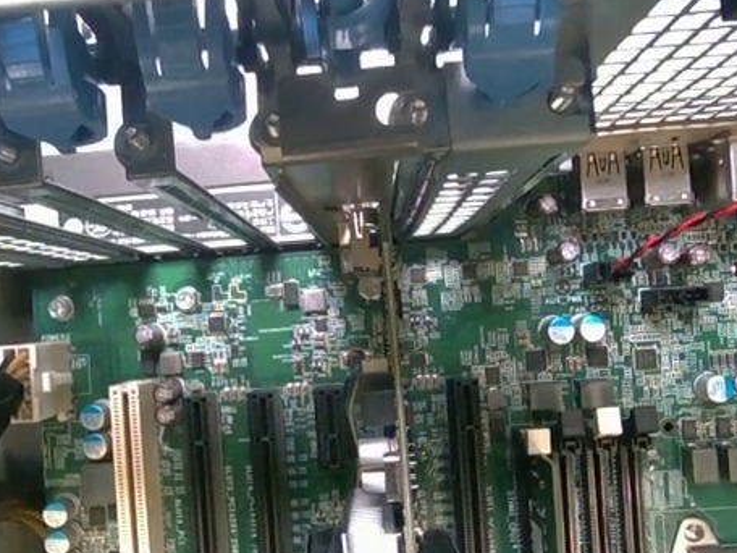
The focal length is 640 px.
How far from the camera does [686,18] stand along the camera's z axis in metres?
0.106

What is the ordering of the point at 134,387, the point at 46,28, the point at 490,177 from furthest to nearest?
the point at 134,387 > the point at 490,177 > the point at 46,28

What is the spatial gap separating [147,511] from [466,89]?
158mm

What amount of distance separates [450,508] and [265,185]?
0.387ft

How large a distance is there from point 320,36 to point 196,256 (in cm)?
12.7

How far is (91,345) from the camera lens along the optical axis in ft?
0.657

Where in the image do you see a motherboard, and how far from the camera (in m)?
[249,335], 0.201 m

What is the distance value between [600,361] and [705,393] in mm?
31

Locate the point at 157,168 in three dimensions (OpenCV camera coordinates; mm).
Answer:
(-32, -16, 94)

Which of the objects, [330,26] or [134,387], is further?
[134,387]

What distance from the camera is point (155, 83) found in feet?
0.262

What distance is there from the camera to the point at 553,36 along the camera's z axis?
8.0cm

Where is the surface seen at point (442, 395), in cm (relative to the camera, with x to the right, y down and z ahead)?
(2.3, 3.7, 20.0)

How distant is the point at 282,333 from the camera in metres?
0.201

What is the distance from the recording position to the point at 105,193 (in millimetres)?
112

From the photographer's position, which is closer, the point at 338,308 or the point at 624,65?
the point at 624,65

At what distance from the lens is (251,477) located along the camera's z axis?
0.648 ft

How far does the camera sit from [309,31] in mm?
88
